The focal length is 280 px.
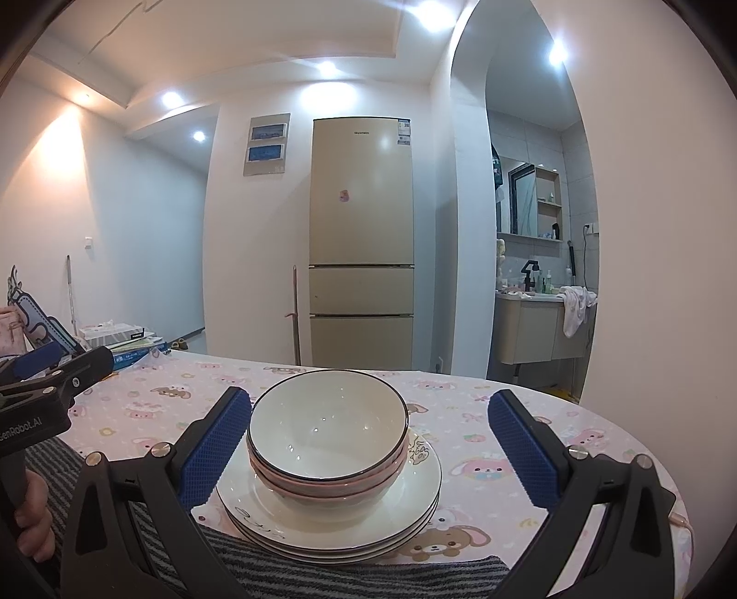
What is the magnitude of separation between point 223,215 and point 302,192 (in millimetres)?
615

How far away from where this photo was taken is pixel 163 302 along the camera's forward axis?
9.017ft

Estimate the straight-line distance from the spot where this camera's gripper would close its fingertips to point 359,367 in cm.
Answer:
132.9

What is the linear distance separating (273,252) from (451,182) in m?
1.226

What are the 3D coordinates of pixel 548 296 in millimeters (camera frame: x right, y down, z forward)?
(1113, -68, 1482)

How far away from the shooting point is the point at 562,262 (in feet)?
6.104

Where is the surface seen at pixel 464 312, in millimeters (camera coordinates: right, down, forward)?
(534, 28, 1486)

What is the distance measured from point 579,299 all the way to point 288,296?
73.39 inches

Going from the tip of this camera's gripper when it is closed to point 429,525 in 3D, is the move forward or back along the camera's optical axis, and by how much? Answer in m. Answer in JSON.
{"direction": "forward", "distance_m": 0.064}

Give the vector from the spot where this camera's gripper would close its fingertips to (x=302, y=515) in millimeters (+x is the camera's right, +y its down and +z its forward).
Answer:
(-47, 112, 29)

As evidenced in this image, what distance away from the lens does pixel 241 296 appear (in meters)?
1.857

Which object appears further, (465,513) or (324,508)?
(465,513)

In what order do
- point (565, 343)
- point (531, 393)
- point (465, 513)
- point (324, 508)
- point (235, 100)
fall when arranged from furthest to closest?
point (235, 100)
point (565, 343)
point (531, 393)
point (465, 513)
point (324, 508)

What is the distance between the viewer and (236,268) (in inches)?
72.27

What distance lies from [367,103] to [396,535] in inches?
90.15

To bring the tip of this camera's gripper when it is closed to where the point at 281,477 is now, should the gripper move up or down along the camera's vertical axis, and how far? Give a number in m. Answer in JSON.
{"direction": "down", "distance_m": 0.065}

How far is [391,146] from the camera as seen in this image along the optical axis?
1289mm

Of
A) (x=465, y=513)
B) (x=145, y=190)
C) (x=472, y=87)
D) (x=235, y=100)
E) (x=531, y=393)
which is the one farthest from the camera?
(x=145, y=190)

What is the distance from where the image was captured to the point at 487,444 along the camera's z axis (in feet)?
1.039

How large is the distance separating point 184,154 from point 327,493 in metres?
3.822

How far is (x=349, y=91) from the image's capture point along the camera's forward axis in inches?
66.61

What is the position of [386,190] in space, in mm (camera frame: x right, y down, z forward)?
(98, -581, 1322)

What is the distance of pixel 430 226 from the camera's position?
184.3 centimetres

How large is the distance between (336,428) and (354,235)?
1.221 meters

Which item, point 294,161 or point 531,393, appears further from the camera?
point 294,161

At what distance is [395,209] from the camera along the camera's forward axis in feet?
4.383

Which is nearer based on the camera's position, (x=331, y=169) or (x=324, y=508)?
(x=324, y=508)
